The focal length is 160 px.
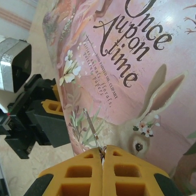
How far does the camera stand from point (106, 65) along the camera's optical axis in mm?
124

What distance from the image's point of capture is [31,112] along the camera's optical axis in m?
0.174

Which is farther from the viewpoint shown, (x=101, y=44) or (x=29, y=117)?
(x=29, y=117)

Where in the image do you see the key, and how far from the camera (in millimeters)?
(93, 128), 118 millimeters

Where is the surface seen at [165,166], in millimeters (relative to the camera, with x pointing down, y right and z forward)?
(34, 33, 78)

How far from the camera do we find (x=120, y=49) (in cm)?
11.6

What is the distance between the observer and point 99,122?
11.6 centimetres

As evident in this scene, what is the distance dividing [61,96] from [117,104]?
2.74 inches

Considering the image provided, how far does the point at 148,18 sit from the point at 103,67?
0.150 feet

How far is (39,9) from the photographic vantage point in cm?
53.1

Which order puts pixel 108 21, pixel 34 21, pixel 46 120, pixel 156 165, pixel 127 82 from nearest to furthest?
1. pixel 156 165
2. pixel 127 82
3. pixel 108 21
4. pixel 46 120
5. pixel 34 21

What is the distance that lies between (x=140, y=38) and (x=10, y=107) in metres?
0.156

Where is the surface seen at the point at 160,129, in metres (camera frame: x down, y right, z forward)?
(0.017, 0.033, 0.085)

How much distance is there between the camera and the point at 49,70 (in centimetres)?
38.9

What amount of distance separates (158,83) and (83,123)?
6.6 centimetres

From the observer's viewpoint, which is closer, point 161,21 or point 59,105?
point 161,21

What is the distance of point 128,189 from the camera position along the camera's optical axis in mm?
61

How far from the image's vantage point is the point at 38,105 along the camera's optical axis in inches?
6.99
